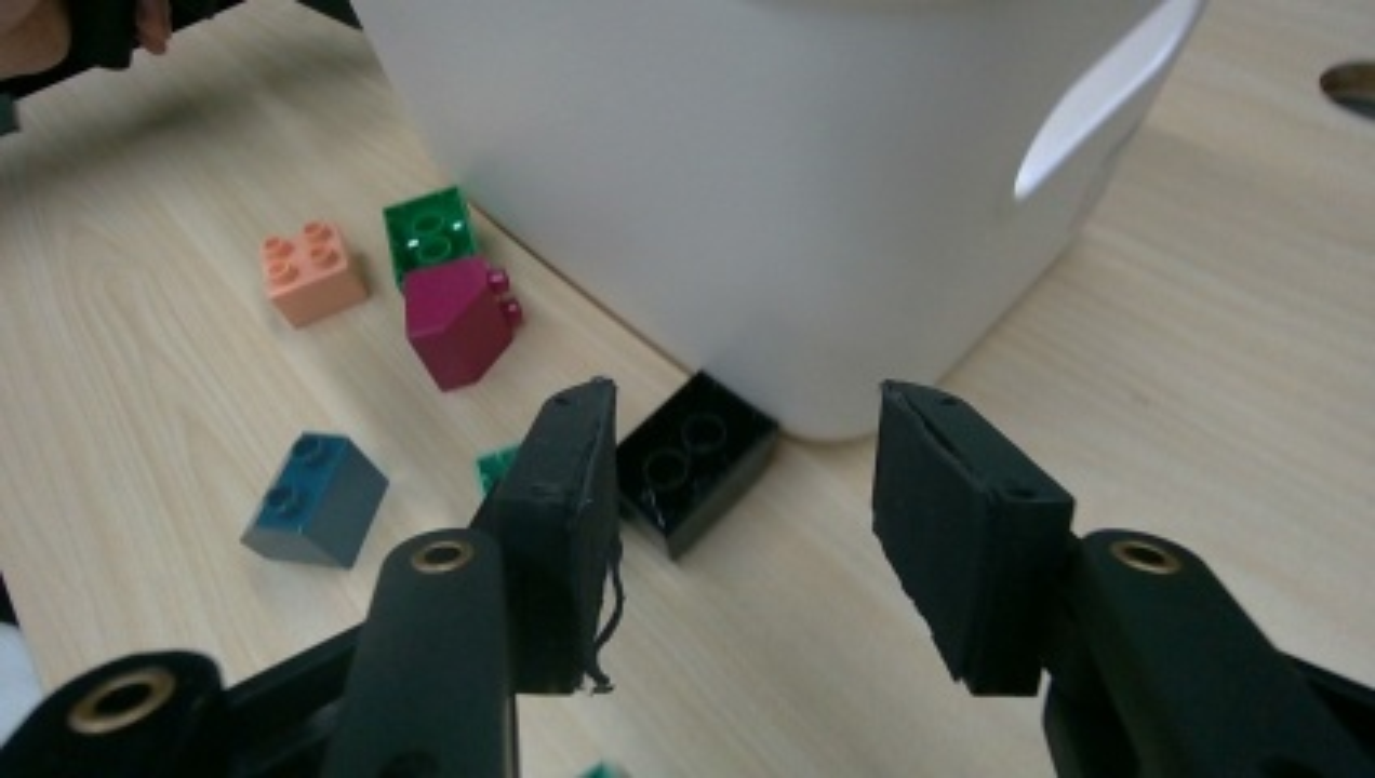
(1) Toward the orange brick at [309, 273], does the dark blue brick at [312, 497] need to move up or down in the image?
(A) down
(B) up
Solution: B
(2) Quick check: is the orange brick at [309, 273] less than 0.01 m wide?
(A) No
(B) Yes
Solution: A
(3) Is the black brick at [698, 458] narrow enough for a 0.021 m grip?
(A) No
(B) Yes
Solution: A
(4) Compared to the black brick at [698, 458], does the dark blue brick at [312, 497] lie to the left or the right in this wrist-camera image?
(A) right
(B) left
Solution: B
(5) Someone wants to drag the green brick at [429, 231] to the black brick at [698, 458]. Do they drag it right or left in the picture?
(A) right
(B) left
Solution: A
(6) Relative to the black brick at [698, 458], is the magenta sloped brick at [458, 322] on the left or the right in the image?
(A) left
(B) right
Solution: A
